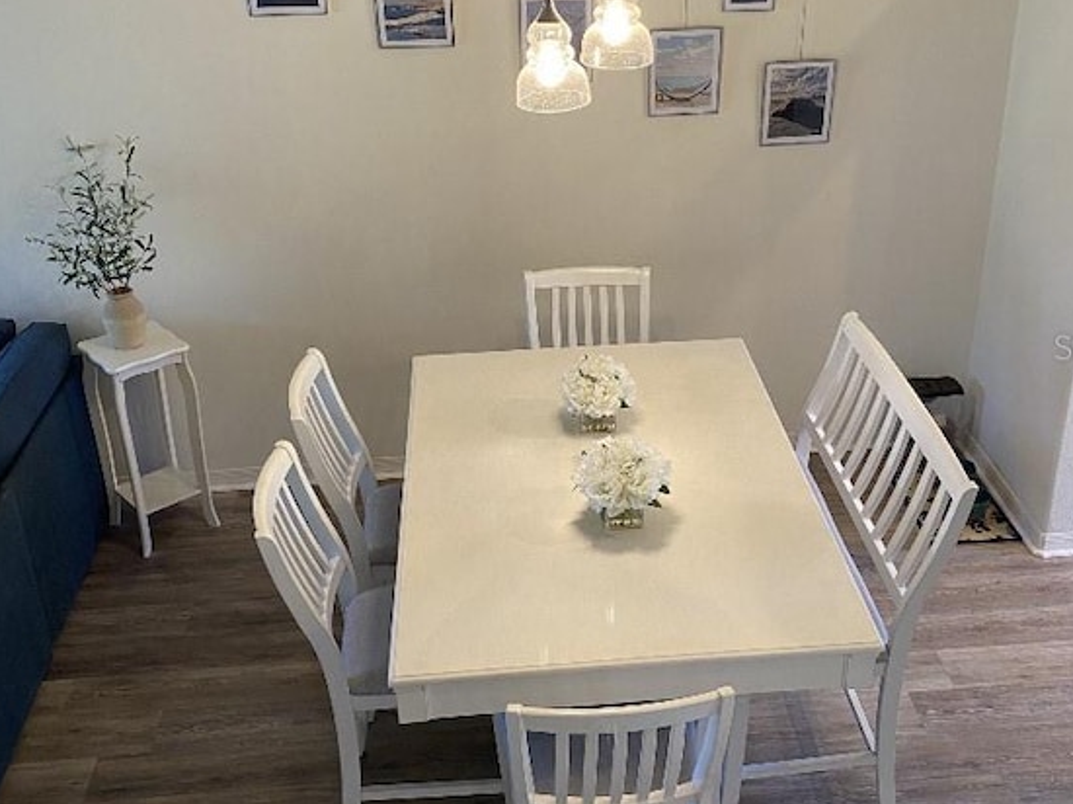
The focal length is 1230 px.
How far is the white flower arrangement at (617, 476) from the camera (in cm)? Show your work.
Endpoints: (575, 482), (670, 482)
Real size ~ 21.5 cm
Size in the image = 670 - 575 = 95 px
Distance = focal length * real size / size in the image = 1230 * 21.5 / 95 = 278.4 cm
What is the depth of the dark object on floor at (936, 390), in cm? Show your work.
Endpoints: (912, 389), (963, 387)
Real size ~ 18.7 cm
Size in the image = sqrt((963 - 912)**2 + (389 - 387)**2) = 51 px
Distance = focal length * real size / size in the image = 1230 * 18.7 / 51 = 451.0 cm
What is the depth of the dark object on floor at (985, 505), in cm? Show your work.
Endpoints: (965, 458), (965, 544)
Real size ~ 29.8 cm
Size in the image = 544 - 458 = 86 px
Distance = focal length * real size / size in the image = 1230 * 29.8 / 86 = 426.2 cm
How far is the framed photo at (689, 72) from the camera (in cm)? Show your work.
Endpoints: (685, 27), (685, 116)
Real size ~ 29.1 cm
Size in the image = 116 - 27 = 89 px
Distance = focal length * real size / size in the image = 1230 * 29.1 / 89 = 402.2 cm
